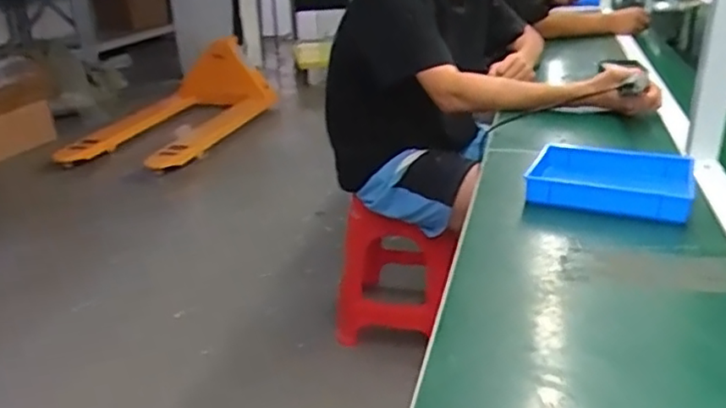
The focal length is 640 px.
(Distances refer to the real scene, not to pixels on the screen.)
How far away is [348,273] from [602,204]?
96.1cm

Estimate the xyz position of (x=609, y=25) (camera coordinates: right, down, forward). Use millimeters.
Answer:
(701, -506, 1816)

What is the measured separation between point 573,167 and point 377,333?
2.865 ft

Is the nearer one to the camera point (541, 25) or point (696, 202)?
point (696, 202)

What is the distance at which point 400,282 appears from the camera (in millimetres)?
1977

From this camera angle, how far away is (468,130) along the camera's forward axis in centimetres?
163.7

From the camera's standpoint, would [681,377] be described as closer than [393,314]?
Yes

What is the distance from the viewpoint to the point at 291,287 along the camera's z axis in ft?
5.889

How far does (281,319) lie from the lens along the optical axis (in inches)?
69.46

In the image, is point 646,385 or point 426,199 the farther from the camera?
point 426,199

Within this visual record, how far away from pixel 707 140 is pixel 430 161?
1.943 ft

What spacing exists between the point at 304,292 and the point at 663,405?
4.080 ft

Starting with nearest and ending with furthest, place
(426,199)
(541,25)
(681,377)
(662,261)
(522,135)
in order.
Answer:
(681,377) → (662,261) → (522,135) → (426,199) → (541,25)

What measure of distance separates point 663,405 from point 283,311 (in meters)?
1.282

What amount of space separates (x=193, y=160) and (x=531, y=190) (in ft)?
6.894

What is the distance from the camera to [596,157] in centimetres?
89.8

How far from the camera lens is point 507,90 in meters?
1.218

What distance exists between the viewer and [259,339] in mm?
1778

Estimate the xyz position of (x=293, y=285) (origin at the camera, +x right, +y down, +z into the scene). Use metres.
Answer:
(-0.196, 0.229, 1.793)

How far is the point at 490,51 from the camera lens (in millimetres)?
1656

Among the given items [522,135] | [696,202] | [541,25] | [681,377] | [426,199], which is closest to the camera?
[681,377]

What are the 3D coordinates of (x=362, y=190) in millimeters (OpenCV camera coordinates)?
(-1, -33, 1501)

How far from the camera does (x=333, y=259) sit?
68.85 inches
